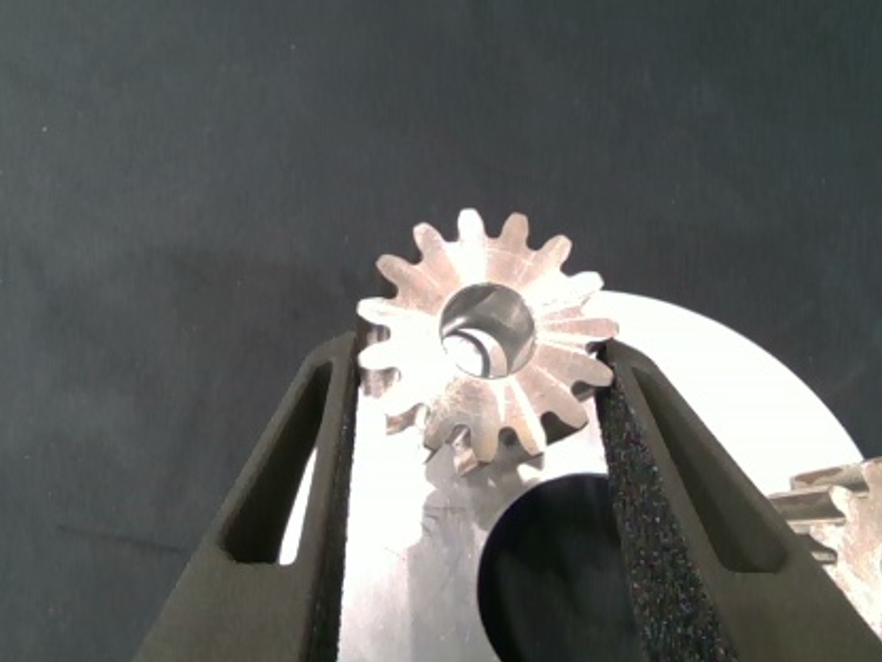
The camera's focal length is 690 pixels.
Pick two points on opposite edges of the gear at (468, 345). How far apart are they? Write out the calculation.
True size ~ 3.9 cm
Edges: (382, 401), (586, 271)
Apparent size = sqrt((586 - 382)**2 + (401 - 271)**2) = 242 px
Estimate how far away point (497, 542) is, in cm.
15.7
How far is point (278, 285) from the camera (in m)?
0.174
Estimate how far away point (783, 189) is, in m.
0.181
